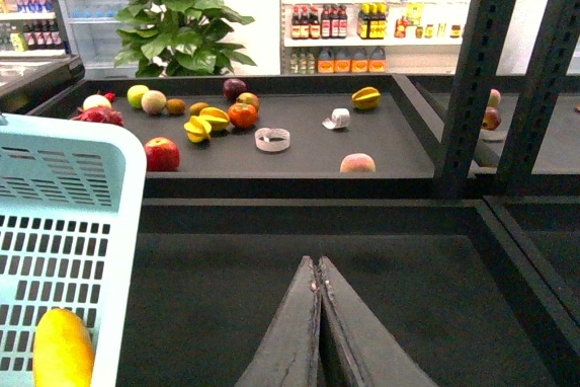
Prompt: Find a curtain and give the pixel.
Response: No curtain in this image

